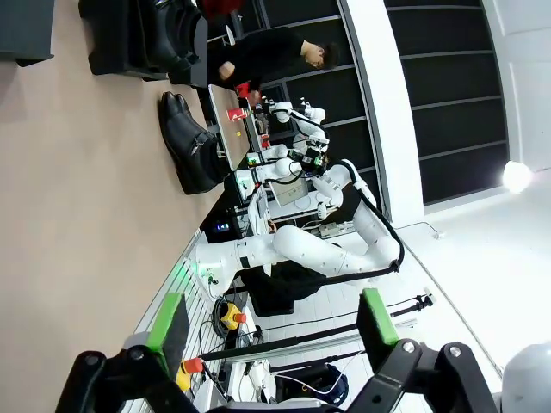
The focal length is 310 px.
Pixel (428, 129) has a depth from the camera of 4314 mm.
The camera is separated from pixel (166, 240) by 607 mm.
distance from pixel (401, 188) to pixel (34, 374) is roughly 5017 mm
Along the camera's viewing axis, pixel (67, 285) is 304 mm out.
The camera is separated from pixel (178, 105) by 739 mm.
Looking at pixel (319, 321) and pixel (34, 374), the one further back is pixel (319, 321).
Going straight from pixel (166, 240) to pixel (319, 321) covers 2891 mm.
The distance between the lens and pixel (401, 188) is 4666 mm.
